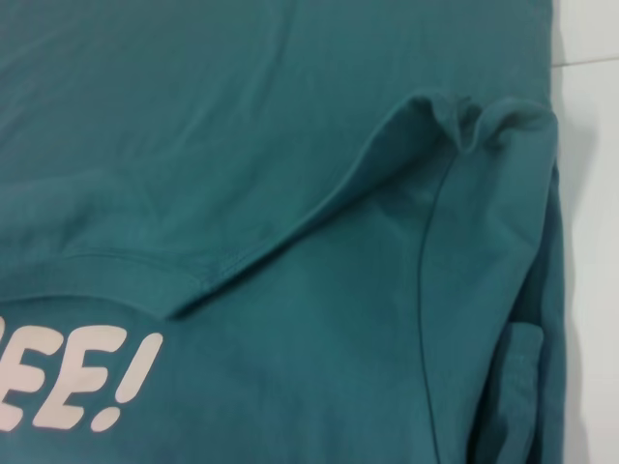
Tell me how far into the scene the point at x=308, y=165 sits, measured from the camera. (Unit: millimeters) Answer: 313 mm.
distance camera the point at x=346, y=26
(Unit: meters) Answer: 0.366 m.
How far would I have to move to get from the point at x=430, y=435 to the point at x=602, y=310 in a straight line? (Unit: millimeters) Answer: 81 mm.
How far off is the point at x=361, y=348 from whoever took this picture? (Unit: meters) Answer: 0.242 m.
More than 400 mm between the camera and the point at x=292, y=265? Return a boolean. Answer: False
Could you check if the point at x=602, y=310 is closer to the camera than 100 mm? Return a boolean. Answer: False
